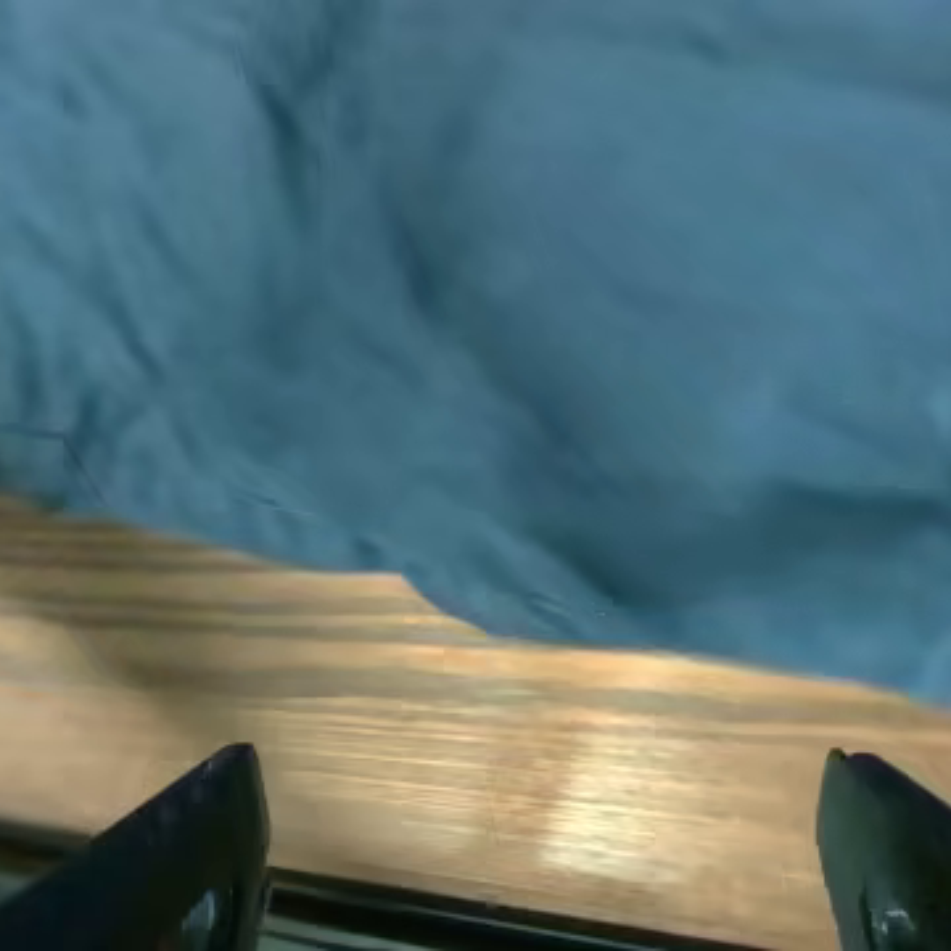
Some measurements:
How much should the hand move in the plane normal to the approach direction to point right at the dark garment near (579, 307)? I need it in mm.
3 to the right and 31 up

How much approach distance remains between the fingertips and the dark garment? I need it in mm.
96

